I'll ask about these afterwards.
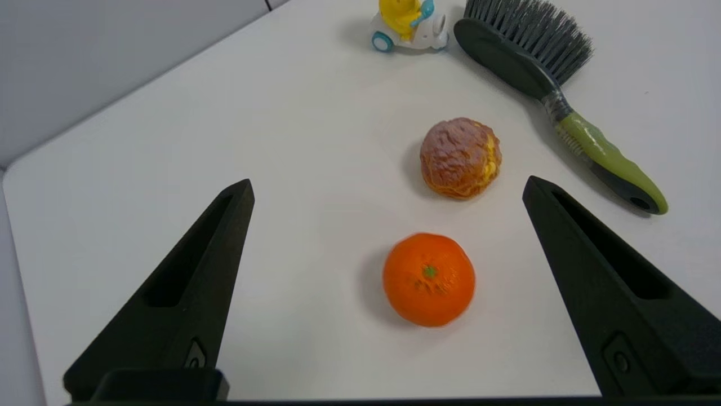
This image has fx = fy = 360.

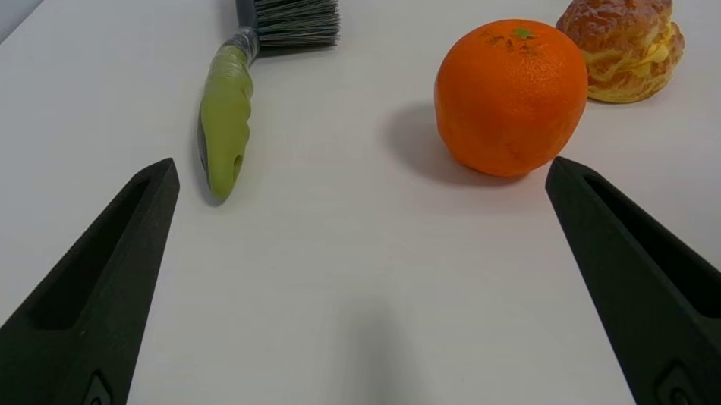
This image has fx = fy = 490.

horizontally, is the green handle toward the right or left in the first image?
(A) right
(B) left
(A)
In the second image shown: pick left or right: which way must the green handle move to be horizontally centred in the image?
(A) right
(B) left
(A)
